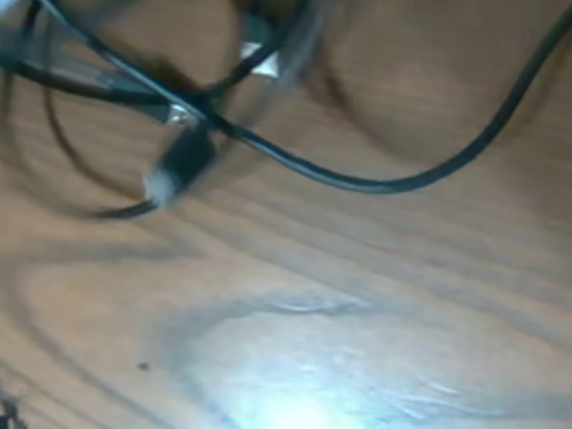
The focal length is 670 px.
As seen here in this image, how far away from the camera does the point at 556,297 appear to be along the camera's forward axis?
23.3cm

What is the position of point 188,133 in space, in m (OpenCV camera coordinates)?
(-0.042, -0.034, 0.285)

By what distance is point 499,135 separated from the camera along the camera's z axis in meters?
0.24

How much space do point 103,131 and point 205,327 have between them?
100 millimetres

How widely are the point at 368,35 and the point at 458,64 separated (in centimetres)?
3.7

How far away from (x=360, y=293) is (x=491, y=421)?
0.07 metres

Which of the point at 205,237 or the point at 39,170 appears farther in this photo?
the point at 39,170

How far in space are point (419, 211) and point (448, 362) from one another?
0.06m

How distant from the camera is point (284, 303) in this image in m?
0.27

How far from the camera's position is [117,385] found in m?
0.29

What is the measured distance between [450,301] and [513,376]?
34 millimetres

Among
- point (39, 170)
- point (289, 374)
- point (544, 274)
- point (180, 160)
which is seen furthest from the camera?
point (39, 170)

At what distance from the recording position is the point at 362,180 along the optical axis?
0.26 meters

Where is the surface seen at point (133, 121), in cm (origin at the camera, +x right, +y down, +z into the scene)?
(-6.7, -4.1, 29.4)

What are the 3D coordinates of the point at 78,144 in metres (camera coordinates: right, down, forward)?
(-0.095, -0.032, 0.303)

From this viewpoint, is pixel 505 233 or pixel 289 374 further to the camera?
pixel 289 374

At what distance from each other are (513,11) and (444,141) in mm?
53

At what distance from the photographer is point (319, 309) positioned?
0.26 metres

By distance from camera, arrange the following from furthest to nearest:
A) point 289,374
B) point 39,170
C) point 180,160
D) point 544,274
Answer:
1. point 39,170
2. point 180,160
3. point 289,374
4. point 544,274

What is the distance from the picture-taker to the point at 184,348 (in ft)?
0.92

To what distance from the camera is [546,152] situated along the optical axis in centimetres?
23.8

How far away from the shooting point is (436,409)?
244 millimetres

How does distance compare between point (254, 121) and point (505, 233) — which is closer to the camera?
point (505, 233)
